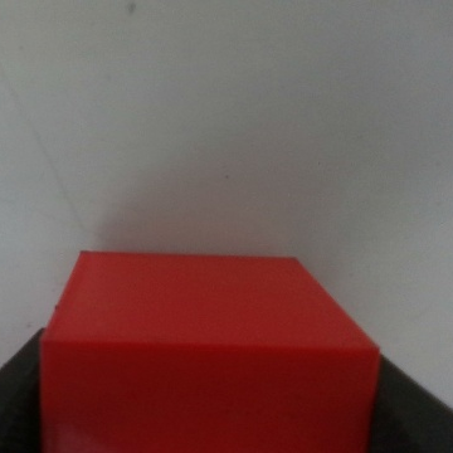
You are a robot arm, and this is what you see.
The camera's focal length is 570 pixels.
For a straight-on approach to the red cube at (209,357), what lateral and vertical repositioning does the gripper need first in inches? right: 0.1 inches; up: 0.9 inches
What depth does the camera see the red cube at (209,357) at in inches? 3.5 inches
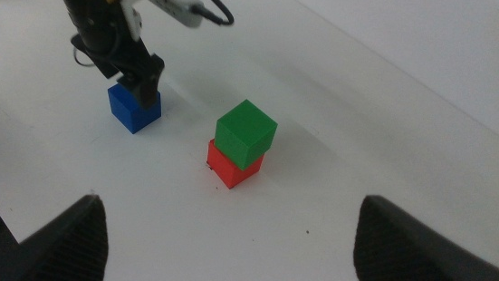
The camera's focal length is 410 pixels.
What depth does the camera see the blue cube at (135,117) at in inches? 21.3 inches
